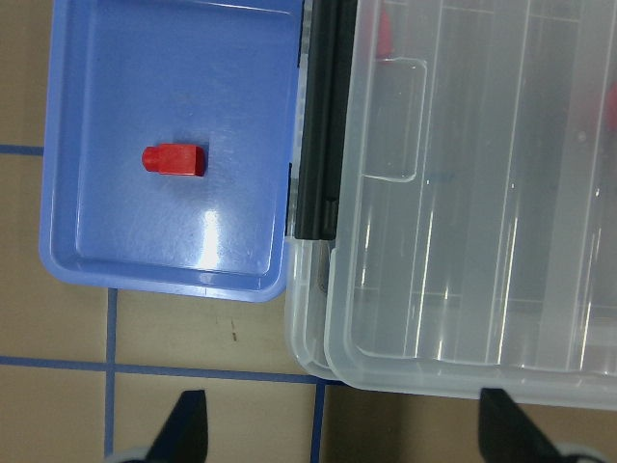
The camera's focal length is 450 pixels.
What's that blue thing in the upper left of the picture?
A shallow plastic tray
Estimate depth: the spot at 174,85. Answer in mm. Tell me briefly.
482 mm.
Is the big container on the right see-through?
Yes, it is made of clear, slightly cloudy plastic.
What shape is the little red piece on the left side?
It is a small rectangular block with a narrower rounded knob at its left end.
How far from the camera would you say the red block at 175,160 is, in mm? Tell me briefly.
Depth: 459 mm.
